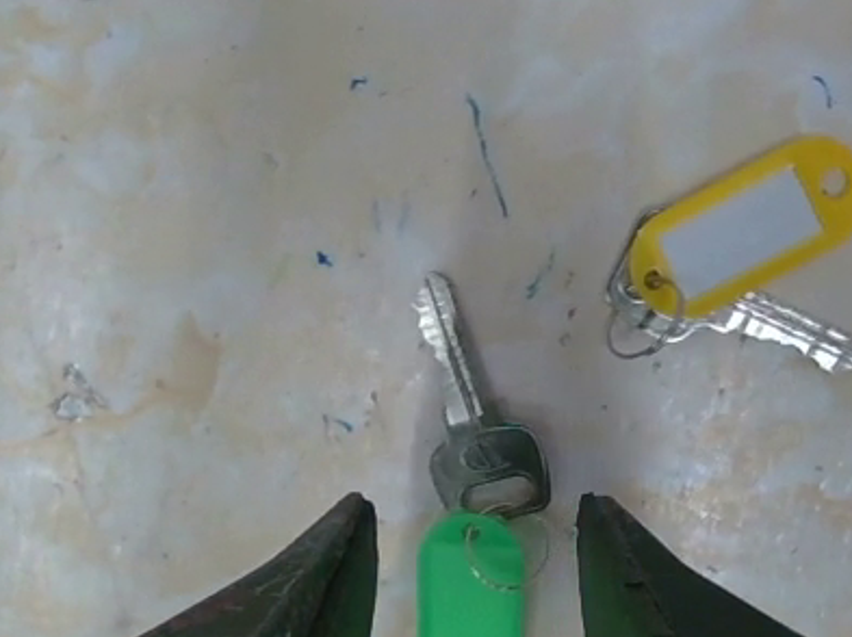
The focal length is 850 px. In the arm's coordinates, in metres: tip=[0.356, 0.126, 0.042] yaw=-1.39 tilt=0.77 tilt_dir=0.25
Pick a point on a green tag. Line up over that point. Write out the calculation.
Green tag: at (471, 616)
Spot straight below the gripper: (491, 478)
Offset right in the picture ≈ -0.004 m
Offset up in the picture ≈ -0.029 m
Picture right, in the arm's axes = (cos(yaw), sin(yaw)) = (cos(-1.39), sin(-1.39)) = (0.180, -0.984)
Picture up, in the arm's axes = (-sin(yaw), cos(yaw)) = (0.984, 0.180)
Move = offset right × picture right + offset up × picture up = -0.004 × (0.180, -0.984) + (-0.029) × (0.984, 0.180) = (-0.029, -0.001) m
Target = tip + move = (0.356, 0.126) + (-0.029, -0.001) = (0.327, 0.125) m
Length of the move = √((-0.029)² + (-0.001)²) = 0.029 m
Already lined up (within 0.02 m)? 0.029 ≥ 0.02, so no
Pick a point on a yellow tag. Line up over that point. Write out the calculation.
Yellow tag: at (746, 258)
Spot straight below the gripper: (491, 478)
Offset right in the picture ≈ 0.049 m
Offset up in the picture ≈ 0.045 m
Picture right, in the arm's axes = (cos(yaw), sin(yaw)) = (cos(-1.39), sin(-1.39)) = (0.180, -0.984)
Picture up, in the arm's axes = (-sin(yaw), cos(yaw)) = (0.984, 0.180)
Move = offset right × picture right + offset up × picture up = 0.049 × (0.180, -0.984) + 0.045 × (0.984, 0.180) = (0.053, -0.040) m
Target = tip + move = (0.356, 0.126) + (0.053, -0.040) = (0.409, 0.086) m
Length of the move = √(0.053² + (-0.040)²) = 0.066 m
Already lined up (within 0.02 m)? 0.066 ≥ 0.02, so no
